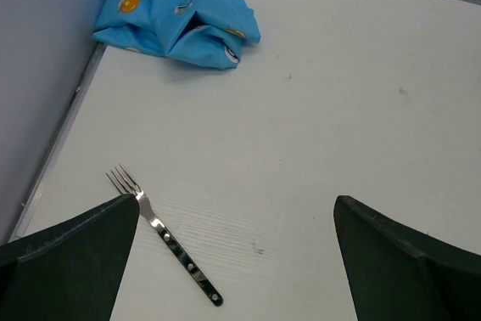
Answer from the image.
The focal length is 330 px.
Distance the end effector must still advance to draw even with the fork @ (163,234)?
~109 millimetres

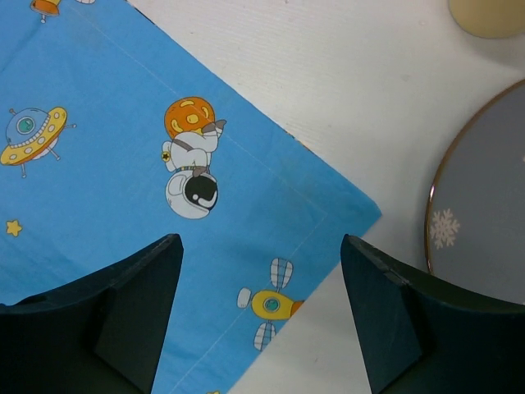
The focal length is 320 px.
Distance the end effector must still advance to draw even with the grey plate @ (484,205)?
~49 millimetres

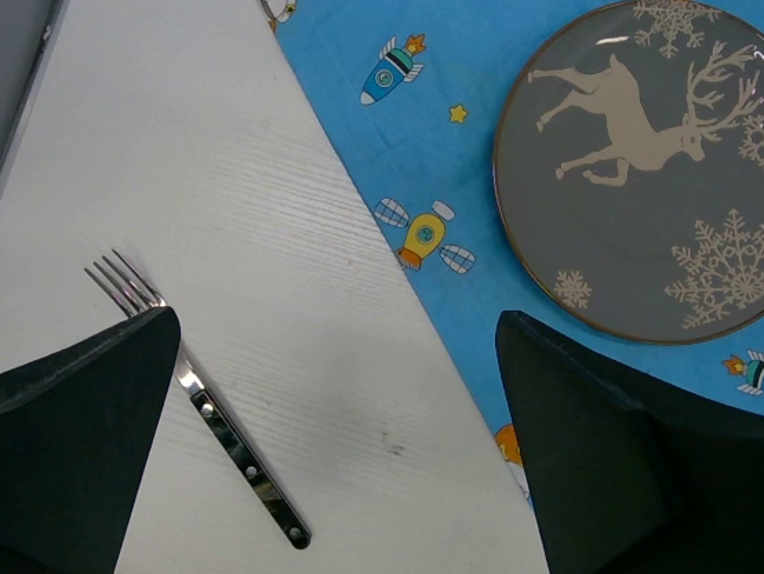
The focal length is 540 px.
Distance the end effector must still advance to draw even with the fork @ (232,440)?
~39 millimetres

